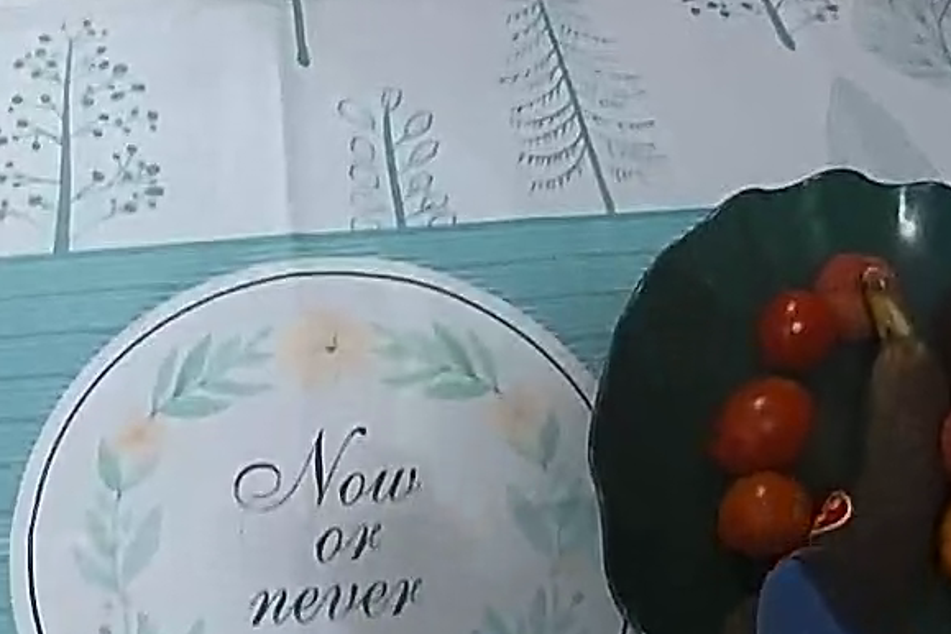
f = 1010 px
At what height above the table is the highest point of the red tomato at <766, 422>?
approximately 0.032 metres

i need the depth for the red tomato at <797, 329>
approximately 0.313 metres

